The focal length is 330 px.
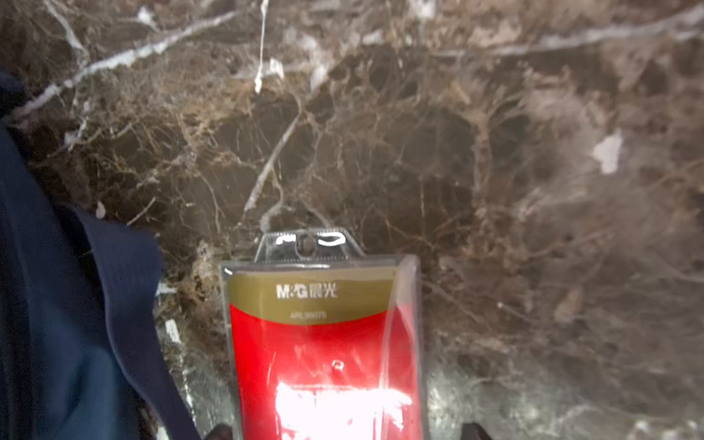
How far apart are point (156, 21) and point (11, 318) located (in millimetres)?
128

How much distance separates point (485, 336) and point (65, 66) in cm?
22.8

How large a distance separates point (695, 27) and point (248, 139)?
153 mm

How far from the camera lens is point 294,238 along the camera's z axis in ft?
0.446

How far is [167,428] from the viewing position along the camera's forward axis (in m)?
0.144

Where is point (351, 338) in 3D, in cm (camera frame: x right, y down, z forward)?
(0.0, 4.2, 12.1)

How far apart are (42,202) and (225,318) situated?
0.095 meters

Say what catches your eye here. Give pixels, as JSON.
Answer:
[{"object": "loose navy strap", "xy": [133, 300]}]

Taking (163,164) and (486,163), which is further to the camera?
(163,164)

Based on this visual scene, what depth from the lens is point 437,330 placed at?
0.124m

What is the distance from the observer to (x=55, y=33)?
0.162m

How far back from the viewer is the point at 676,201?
104mm

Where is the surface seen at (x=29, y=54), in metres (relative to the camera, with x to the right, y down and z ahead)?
(-0.170, -0.081, 0.167)

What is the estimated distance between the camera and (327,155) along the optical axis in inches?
5.14

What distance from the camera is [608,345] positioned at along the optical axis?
111 mm

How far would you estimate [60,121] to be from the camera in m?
0.164

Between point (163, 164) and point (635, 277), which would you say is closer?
point (635, 277)
